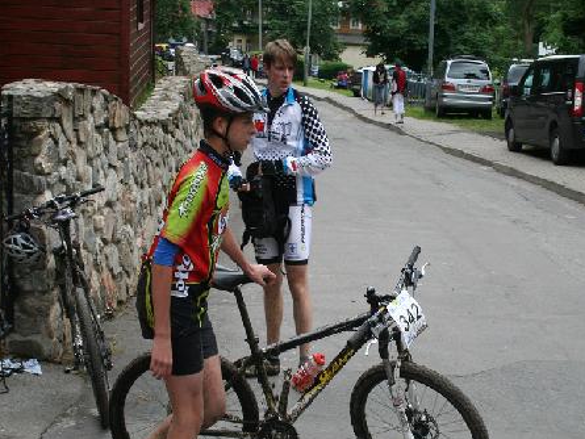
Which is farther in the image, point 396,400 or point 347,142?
point 347,142

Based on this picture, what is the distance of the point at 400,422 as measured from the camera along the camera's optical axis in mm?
5048

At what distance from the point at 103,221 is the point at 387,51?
52.0m

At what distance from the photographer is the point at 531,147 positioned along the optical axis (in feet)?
85.1

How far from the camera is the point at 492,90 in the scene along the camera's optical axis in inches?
1399

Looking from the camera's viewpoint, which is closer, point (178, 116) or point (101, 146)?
point (101, 146)

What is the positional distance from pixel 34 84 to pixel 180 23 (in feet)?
211

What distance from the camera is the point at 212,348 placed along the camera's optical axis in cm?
453

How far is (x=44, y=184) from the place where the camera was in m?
6.85

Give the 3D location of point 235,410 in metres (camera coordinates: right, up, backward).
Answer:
(-0.24, -0.81, -5.03)

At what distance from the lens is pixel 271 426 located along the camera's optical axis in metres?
5.01

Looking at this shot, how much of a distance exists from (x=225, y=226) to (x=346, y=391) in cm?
251

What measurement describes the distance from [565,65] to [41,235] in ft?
52.9

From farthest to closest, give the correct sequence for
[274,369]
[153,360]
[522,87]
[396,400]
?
1. [522,87]
2. [274,369]
3. [396,400]
4. [153,360]

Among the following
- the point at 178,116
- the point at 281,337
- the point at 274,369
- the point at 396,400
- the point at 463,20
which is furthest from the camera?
the point at 463,20

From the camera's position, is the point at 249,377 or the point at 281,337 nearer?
the point at 249,377

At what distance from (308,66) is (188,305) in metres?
71.1

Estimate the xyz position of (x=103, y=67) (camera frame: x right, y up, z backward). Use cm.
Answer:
(-270, 216, -1701)

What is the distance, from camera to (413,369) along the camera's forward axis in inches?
191

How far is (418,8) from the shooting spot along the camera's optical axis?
57838 mm

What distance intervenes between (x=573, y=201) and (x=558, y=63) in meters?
5.20

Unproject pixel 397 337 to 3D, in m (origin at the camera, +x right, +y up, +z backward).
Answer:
(0.43, -0.48, -4.84)

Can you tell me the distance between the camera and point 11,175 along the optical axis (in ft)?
22.3
